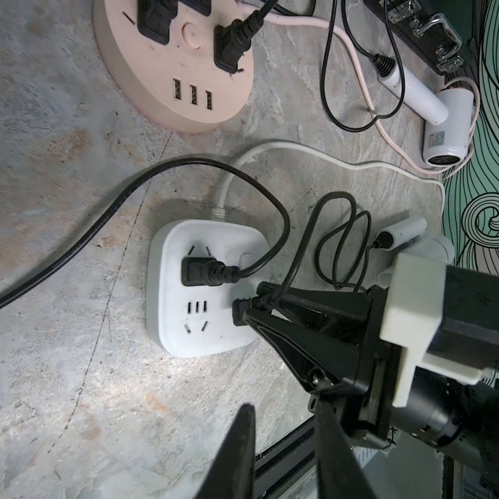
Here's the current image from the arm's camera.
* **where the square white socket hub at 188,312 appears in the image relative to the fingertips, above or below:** above
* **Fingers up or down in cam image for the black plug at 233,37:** up
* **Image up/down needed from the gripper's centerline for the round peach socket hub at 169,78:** up
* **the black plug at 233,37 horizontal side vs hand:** left
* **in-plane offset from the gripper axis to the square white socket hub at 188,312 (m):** left: 0.070, down: 0.040
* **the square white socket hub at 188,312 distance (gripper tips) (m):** 0.131
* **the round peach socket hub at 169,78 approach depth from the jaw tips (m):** 0.156
